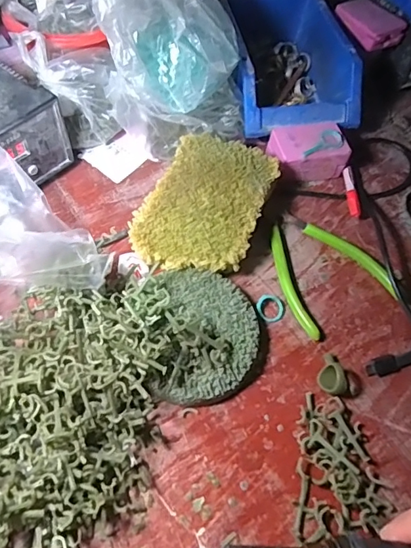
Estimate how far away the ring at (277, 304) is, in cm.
39.5
